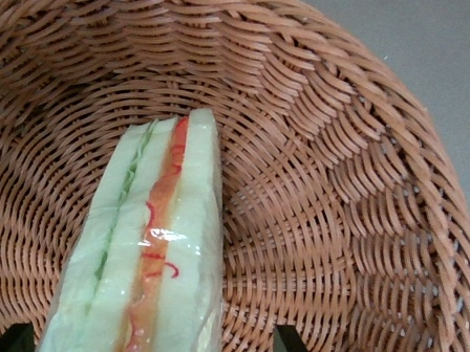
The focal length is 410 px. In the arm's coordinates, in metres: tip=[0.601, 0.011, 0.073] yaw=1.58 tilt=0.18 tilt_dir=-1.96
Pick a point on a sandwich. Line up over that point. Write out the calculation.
Sandwich: pixel (148, 300)
Going straight down, the gripper lands at: (157, 330)
Error right in the image ≈ 0.004 m
Error up in the image ≈ 0.023 m
Image right, in the arm's axes = (cos(yaw), sin(yaw)) = (cos(1.58), sin(1.58)) = (-0.009, 1.000)
Image up, in the arm's axes = (-sin(yaw), cos(yaw)) = (-1.000, -0.009)
Move = error right × image right + error up × image up = 0.004 × (-0.009, 1.000) + 0.023 × (-1.000, -0.009) = (-0.023, 0.004) m
Target = tip + move = (0.601, 0.011) + (-0.023, 0.004) = (0.578, 0.015) m
Distance to move = √((-0.023)² + 0.004²) = 0.023 m
Lined up before the move (within 0.02 m)? 0.023 ≥ 0.02, so no
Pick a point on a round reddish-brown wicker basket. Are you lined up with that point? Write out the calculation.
Round reddish-brown wicker basket: pixel (342, 206)
Going straight down, the gripper lands at: (157, 330)
Error right in the image ≈ 0.082 m
Error up in the image ≈ 0.043 m
Image right, in the arm's axes = (cos(yaw), sin(yaw)) = (cos(1.58), sin(1.58)) = (-0.009, 1.000)
Image up, in the arm's axes = (-sin(yaw), cos(yaw)) = (-1.000, -0.009)
Move = error right × image right + error up × image up = 0.082 × (-0.009, 1.000) + 0.043 × (-1.000, -0.009) = (-0.044, 0.082) m
Target = tip + move = (0.601, 0.011) + (-0.044, 0.082) = (0.557, 0.093) m
Distance to move = √((-0.044)² + 0.082²) = 0.093 m
Lined up (within 0.02 m)? 0.093 ≥ 0.02, so no
